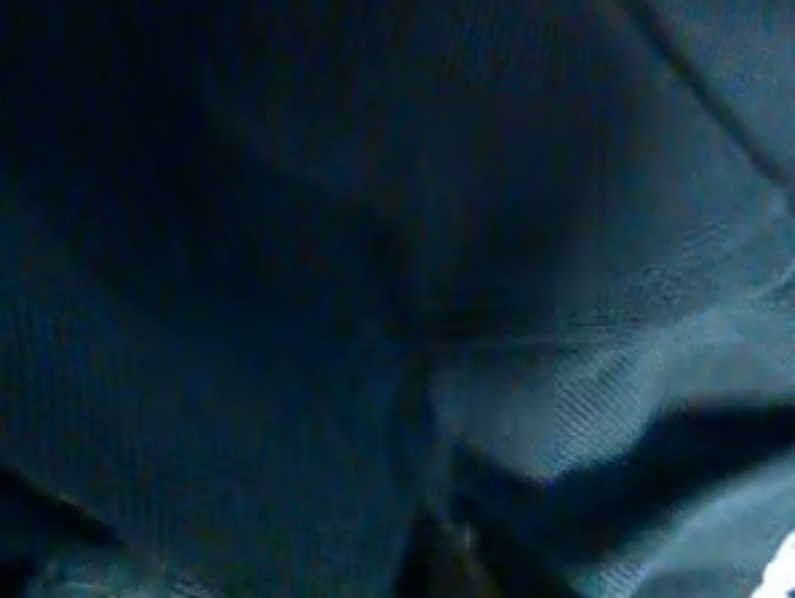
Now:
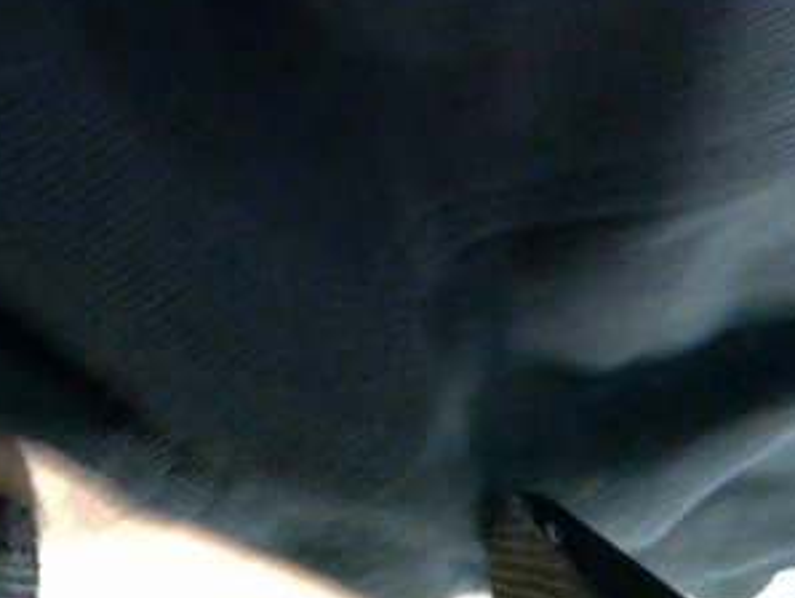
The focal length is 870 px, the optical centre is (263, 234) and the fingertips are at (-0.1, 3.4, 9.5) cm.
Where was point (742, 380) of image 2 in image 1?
[667, 482]
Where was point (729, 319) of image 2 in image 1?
[651, 424]
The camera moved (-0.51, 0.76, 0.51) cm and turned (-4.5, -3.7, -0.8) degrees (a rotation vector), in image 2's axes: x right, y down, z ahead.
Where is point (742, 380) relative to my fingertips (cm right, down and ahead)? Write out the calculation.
Match in image 1: (667, 482)
Lens distortion: small
Corrected for the turn = (667, 482) rotated by (4.5, 3.7, 0.8) degrees = (726, 422)
Shift in y = 422 - 380 = 42 px
Pixels from centre = 422 - 234 = 188 px
Depth = (focal length * move down - pixels from centre * move ahead) / shift = (870 * 0.76 - 188 * 0.51) / 42 = (661.2 - 95.88) / 42 = 565.32 / 42 = 13.5 cm
Right of the camera = (x - centre x) * depth / focal length = (742 - 263) * 13.5 / 870 = 7.4 cm
Down from the camera = (y - centre y) * depth / focal length = (380 - 234) * 13.5 / 870 = 2.3 cm
From the fingertips = (right, down, depth) - fingertips = (7.4, 2.3, 13.5) - (-0.1, 3.4, 9.5) = (7.5, -1.1, 4.0) cm
Would the fingertips close on that exact spot? no
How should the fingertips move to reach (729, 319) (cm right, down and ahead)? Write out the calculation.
Match in image 1: (651, 424)
Lens distortion: small
Corrected for the turn = (651, 424) rotated by (4.5, 3.7, 0.8) degrees = (712, 364)
Shift in y = 364 - 319 = 45 px
Pixels from centre = 364 - 234 = 130 px
Depth = (focal length * move down - pixels from centre * move ahead) / shift = (870 * 0.76 - 130 * 0.51) / 45 = (661.2 - 66.3) / 45 = 594.9 / 45 = 13.2 cm
Right of the camera = (x - centre x) * depth / focal length = (729 - 263) * 13.2 / 870 = 7.1 cm
Down from the camera = (y - centre y) * depth / focal length = (319 - 234) * 13.2 / 870 = 1.3 cm
From the fingertips = (right, down, depth) - fingertips = (7.1, 1.3, 13.2) - (-0.1, 3.4, 9.5) = (7.2, -2.1, 3.7) cm
Would the fingertips close on that exact spot? no
